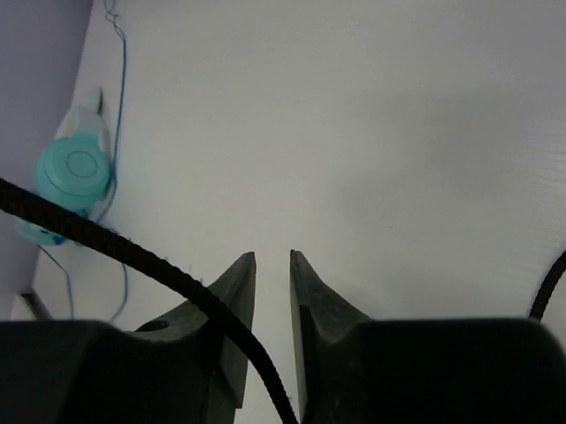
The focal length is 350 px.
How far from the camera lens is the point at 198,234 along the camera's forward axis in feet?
1.014

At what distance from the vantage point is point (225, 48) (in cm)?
31.6

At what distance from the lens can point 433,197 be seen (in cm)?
18.1

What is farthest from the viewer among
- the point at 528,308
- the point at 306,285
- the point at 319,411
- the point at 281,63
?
the point at 281,63

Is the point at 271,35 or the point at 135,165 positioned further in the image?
the point at 135,165

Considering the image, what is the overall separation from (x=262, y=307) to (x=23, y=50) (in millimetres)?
622

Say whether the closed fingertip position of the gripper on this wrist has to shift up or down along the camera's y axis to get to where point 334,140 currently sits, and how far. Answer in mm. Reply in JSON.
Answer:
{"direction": "up", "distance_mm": 67}

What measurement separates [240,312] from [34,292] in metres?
0.639

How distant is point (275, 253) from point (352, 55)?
0.467 ft

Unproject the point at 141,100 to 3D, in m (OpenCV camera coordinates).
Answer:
(-0.169, -0.135, 0.411)

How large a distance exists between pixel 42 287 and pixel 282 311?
20.38 inches

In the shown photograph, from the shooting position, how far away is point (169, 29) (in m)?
0.389

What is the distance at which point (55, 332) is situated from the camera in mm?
34

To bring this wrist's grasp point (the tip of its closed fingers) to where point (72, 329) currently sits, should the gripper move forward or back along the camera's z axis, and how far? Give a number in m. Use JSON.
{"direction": "back", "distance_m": 0.115}

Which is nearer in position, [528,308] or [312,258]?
[528,308]

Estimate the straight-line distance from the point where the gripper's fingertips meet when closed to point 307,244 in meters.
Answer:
0.084

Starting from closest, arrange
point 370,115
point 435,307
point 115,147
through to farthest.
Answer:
point 435,307 → point 370,115 → point 115,147

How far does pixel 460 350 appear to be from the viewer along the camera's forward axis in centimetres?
3.2

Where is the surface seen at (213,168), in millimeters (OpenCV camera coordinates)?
(-62, -41, 307)

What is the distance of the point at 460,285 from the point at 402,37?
14.4cm

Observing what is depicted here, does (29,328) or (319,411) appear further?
(319,411)

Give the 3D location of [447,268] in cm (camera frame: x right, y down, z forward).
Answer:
(8.1, 2.7, 17.3)

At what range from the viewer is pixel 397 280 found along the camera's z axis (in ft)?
0.618

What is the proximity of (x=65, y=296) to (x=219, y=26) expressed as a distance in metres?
0.428

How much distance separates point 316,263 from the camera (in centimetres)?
22.5

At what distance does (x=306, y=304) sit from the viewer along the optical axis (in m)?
0.091

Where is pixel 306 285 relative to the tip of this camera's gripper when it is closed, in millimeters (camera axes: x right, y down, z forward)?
(12, 2, -44)
